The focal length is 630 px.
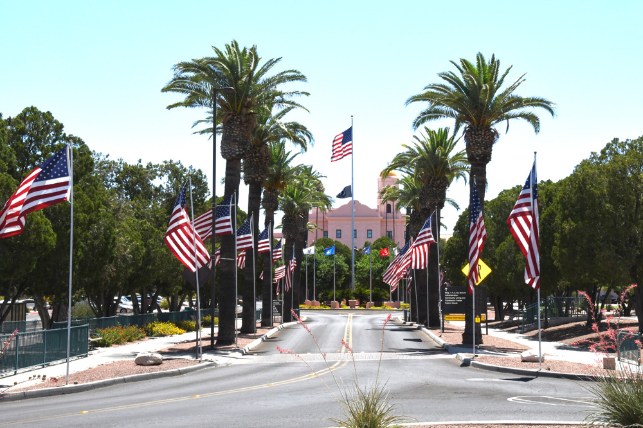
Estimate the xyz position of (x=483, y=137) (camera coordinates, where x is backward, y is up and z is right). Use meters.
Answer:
(-28.11, 3.44, 7.24)

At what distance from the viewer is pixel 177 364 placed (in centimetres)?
2048

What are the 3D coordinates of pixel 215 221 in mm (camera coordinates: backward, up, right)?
(-24828, -292, -4181)

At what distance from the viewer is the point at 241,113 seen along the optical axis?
28250mm

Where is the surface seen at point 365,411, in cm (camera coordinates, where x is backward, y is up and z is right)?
(-822, -259, 58)

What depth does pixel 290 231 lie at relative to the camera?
165 ft

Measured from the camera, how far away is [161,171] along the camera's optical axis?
65375 mm

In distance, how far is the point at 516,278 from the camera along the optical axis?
43094 mm

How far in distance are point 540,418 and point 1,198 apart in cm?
1919

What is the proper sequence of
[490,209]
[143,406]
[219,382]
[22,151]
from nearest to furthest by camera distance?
[143,406] < [219,382] < [22,151] < [490,209]

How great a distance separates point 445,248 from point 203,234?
38.5 m

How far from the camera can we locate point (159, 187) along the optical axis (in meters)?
65.1

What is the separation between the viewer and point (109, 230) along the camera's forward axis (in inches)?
1110

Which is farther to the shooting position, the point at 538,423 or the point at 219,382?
the point at 219,382

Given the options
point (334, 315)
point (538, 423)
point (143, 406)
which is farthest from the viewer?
point (334, 315)

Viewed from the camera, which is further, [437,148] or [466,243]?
[466,243]

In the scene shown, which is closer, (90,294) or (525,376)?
(525,376)

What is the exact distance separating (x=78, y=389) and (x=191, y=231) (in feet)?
22.7

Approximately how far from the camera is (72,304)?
1394 inches

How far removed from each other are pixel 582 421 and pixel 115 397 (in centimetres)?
1001

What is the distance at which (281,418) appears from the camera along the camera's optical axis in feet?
36.5

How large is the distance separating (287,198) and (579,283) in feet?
75.6

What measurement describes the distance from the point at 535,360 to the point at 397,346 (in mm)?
8807
